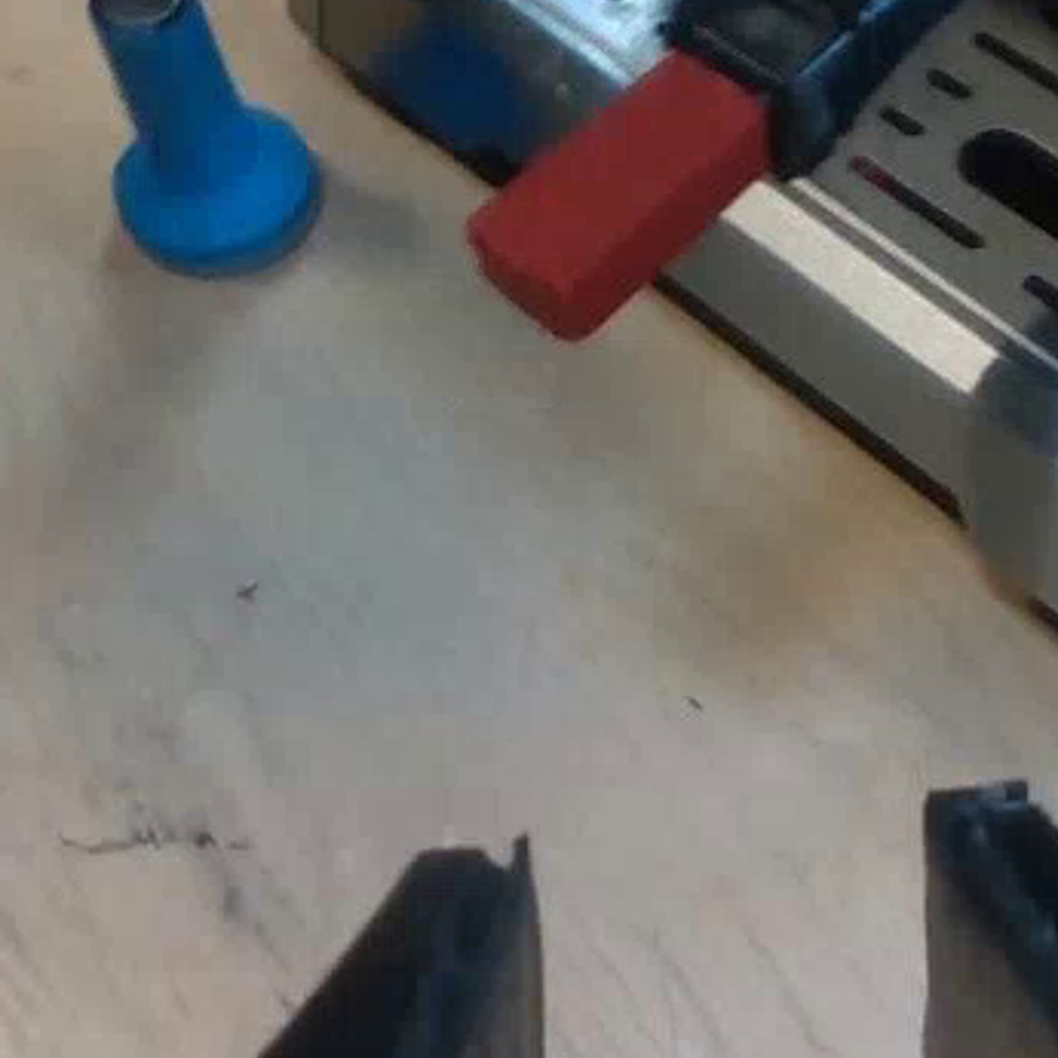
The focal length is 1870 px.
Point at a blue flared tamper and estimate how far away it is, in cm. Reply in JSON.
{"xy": [197, 139], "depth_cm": 44.7}
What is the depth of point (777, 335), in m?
0.412
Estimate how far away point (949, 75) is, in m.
0.418
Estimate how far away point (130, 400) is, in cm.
45.1
